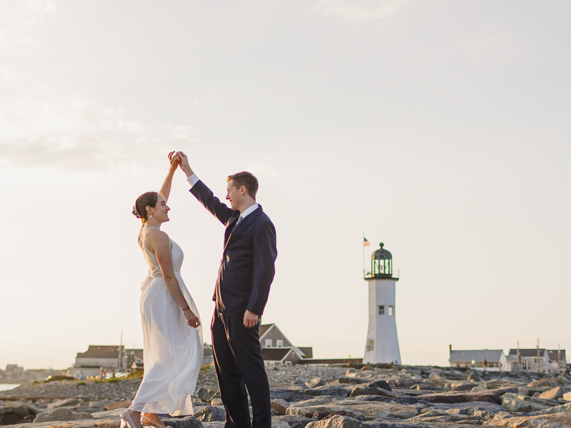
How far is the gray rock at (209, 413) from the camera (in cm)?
694.1
